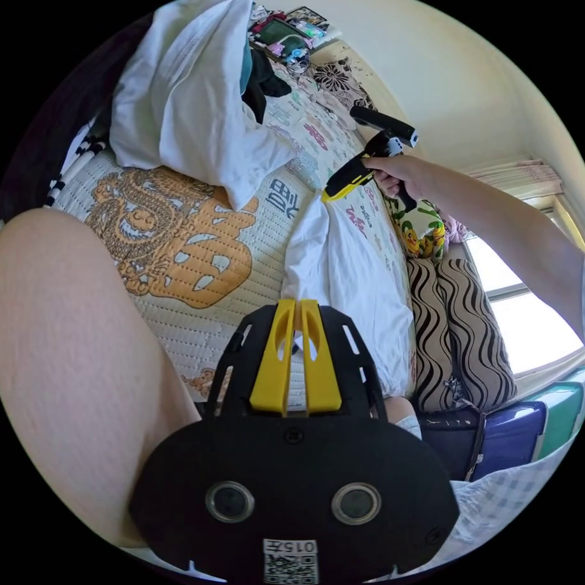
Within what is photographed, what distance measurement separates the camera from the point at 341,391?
0.207 feet

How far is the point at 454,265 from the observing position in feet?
2.776

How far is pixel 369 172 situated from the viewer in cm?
23.3

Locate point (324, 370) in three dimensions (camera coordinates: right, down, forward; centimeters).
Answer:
(1.4, 3.3, 7.2)

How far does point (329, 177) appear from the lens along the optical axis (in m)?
0.384

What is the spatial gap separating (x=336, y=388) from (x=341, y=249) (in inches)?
10.86

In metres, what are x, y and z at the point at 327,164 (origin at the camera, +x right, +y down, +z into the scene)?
(0.090, -0.343, 0.402)

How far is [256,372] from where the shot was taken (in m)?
0.072

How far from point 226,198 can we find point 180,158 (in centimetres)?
7.0

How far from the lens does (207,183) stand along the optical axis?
5.94 inches

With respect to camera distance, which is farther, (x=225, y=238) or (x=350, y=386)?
(x=225, y=238)

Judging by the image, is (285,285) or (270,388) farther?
(285,285)

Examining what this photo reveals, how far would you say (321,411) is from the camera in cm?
5.8

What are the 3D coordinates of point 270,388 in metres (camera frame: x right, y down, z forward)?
(-0.009, 0.038, 0.065)

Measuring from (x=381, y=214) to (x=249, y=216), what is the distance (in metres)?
0.777

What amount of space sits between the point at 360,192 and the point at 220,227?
21.39 inches

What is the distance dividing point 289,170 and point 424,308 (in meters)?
0.977

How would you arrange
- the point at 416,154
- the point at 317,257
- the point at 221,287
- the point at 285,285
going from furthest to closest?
the point at 416,154, the point at 317,257, the point at 285,285, the point at 221,287

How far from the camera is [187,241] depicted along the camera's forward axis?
0.139 metres

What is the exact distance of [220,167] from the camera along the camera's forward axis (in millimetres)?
126

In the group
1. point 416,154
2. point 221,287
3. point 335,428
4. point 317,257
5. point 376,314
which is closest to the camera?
point 335,428

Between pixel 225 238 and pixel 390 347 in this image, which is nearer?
pixel 225 238

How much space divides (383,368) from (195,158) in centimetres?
47.0
